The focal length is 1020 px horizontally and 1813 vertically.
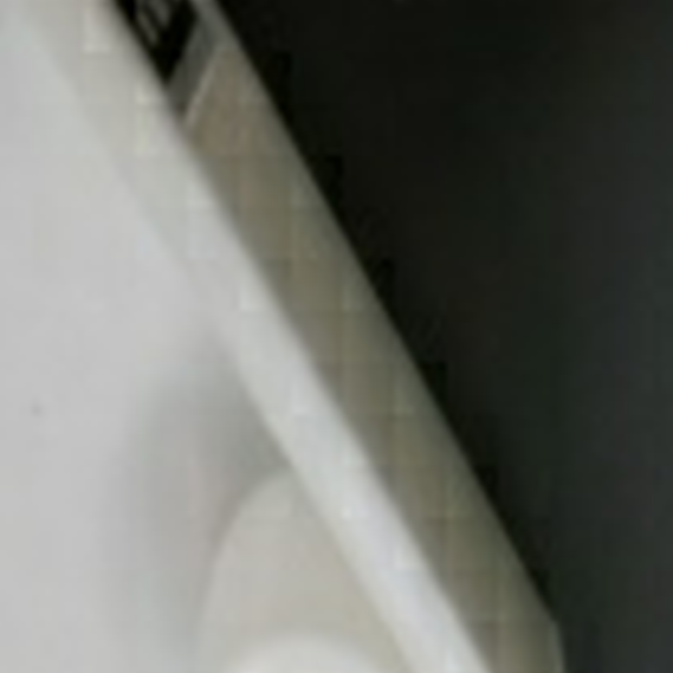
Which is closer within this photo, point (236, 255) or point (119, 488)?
point (236, 255)

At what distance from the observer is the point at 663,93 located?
13.3 cm

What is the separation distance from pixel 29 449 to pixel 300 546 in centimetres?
4.0

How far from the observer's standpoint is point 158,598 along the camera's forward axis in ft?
0.490

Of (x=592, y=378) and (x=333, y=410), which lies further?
(x=592, y=378)

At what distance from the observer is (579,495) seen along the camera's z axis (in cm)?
14.7

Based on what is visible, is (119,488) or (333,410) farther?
(119,488)

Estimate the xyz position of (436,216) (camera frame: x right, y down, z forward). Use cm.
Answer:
(1.4, -0.9, 13.9)

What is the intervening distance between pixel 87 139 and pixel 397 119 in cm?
4.0

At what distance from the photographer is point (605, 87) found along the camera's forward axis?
5.26 inches

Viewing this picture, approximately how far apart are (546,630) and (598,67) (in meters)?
0.047

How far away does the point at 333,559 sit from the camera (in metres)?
0.130

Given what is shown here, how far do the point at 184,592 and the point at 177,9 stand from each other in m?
0.050

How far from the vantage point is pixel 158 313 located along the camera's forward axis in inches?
5.55

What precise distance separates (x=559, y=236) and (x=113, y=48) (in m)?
0.063

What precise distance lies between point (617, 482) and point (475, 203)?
1.27 inches

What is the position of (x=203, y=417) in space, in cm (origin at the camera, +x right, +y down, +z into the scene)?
(-1.8, 0.6, 14.4)

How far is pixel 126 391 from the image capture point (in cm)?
14.3

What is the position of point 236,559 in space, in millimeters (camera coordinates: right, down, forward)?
(-13, 17, 139)

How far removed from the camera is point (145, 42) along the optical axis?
109 millimetres

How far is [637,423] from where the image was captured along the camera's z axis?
144 mm
